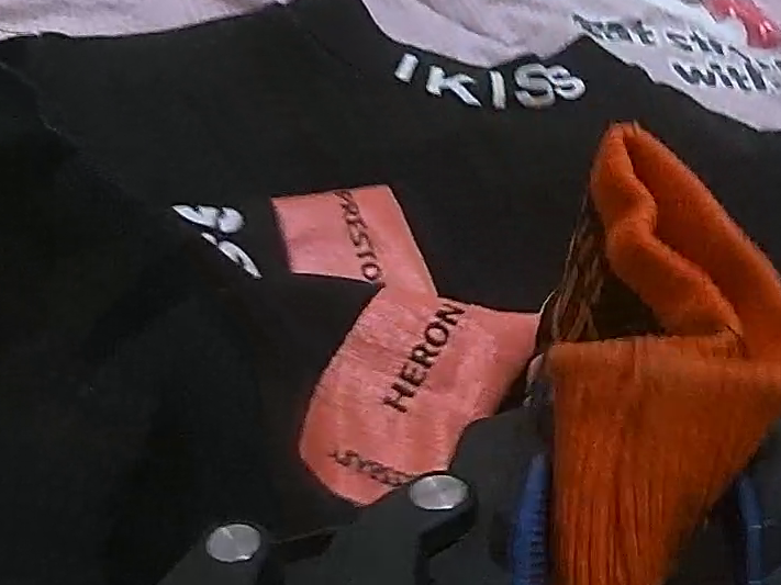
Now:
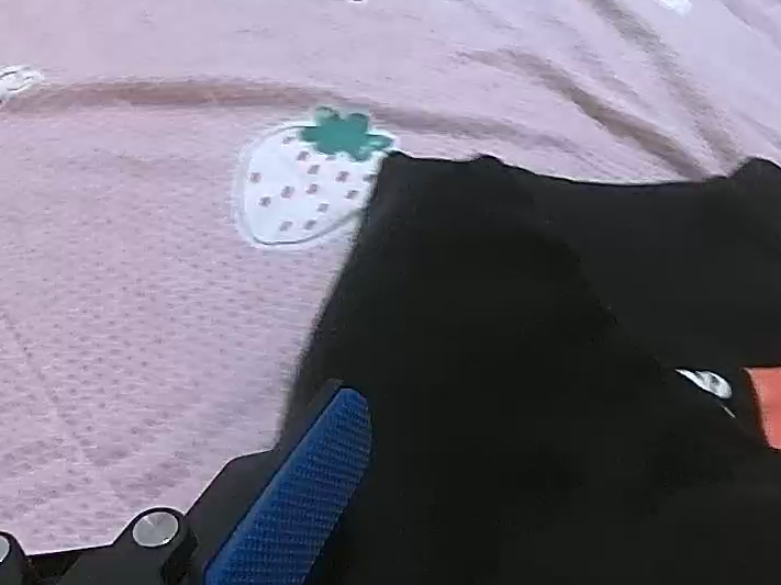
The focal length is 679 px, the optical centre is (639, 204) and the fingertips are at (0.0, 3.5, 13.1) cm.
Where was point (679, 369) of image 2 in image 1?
[175, 205]
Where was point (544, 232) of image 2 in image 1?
[8, 74]
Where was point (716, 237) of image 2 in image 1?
[259, 66]
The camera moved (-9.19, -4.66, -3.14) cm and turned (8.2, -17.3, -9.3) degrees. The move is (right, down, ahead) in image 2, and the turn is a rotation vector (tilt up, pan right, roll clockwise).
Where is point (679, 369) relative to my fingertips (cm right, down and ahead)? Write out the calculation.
In image 1: (175, 205)
Lens distortion: too large to triangulate
Depth ~ 22.5 cm
Right of the camera = (x - centre x) * depth / focal length = (679 - 639) * 22.5 / 679 = 1.3 cm
Down from the camera = (y - centre y) * depth / focal length = (369 - 204) * 22.5 / 679 = 5.5 cm
From the fingertips = (right, down, depth) - fingertips = (1.3, 5.5, 22.5) - (0.0, 3.5, 13.1) = (1.3, 2.0, 9.4) cm
Is that point where the fingertips would close? no
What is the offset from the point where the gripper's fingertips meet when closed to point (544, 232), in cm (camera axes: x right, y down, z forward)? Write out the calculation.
In image 1: (8, 74)
Lens distortion: too large to triangulate
Depth ~ 22.1 cm
Right of the camera = (x - centre x) * depth / focal length = (544 - 639) * 22.1 / 679 = -3.1 cm
Down from the camera = (y - centre y) * depth / focal length = (232 - 204) * 22.1 / 679 = 0.9 cm
From the fingertips = (right, down, depth) - fingertips = (-3.1, 0.9, 22.1) - (0.0, 3.5, 13.1) = (-3.1, -2.6, 9.0) cm
Is that point where the fingertips would close? no
